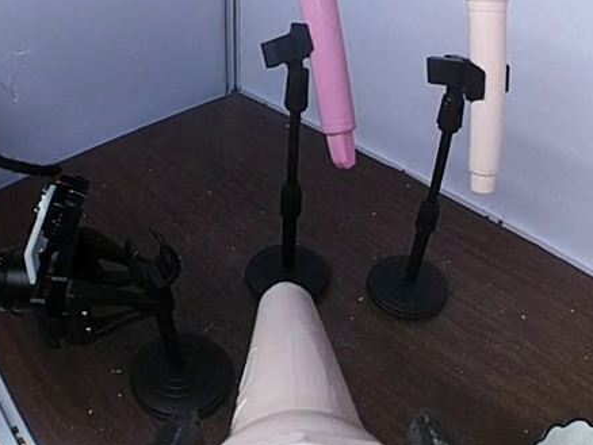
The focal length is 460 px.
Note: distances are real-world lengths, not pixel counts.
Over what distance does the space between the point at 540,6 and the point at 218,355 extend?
2.046 ft

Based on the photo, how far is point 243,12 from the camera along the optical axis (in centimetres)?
96.1

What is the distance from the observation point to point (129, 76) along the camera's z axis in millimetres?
877

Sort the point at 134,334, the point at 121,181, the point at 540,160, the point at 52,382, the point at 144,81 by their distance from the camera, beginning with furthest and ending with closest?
1. the point at 144,81
2. the point at 121,181
3. the point at 540,160
4. the point at 134,334
5. the point at 52,382

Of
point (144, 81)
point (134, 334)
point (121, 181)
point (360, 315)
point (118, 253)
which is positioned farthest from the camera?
point (144, 81)

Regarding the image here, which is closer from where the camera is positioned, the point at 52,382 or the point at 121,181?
the point at 52,382

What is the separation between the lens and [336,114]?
0.394 metres

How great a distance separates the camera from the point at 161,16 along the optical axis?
0.862 metres

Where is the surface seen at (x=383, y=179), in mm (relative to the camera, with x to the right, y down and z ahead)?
(153, -75, 794)

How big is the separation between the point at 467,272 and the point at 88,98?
763mm

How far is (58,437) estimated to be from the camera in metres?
0.404

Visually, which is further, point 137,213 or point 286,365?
point 137,213

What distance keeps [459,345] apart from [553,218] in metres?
0.298

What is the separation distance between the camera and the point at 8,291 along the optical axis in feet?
1.083

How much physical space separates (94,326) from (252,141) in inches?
22.52

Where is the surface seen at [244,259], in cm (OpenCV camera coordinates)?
(-7.1, 5.0, 62.9)

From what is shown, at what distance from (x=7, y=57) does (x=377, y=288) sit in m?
0.726

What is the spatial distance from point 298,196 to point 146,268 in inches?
8.20

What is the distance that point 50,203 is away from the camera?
1.002 feet

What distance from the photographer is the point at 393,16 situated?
0.714m

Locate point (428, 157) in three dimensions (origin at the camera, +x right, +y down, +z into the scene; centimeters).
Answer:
(23.7, -11.5, 79.6)

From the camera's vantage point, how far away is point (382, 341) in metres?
0.533

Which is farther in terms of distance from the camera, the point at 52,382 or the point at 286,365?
the point at 52,382
